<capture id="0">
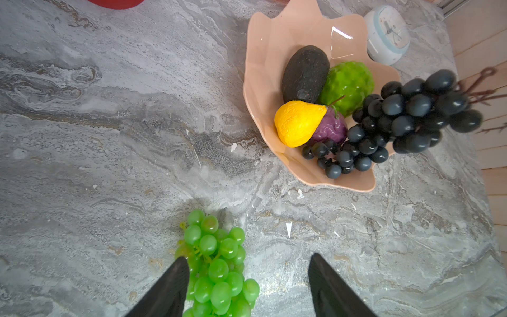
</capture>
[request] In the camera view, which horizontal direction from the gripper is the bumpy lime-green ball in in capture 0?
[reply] Right
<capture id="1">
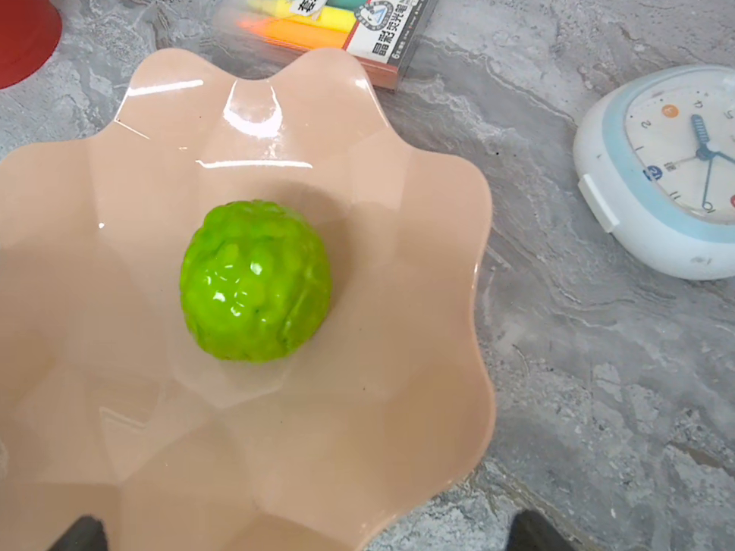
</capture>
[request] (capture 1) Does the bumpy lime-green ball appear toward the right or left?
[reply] Left
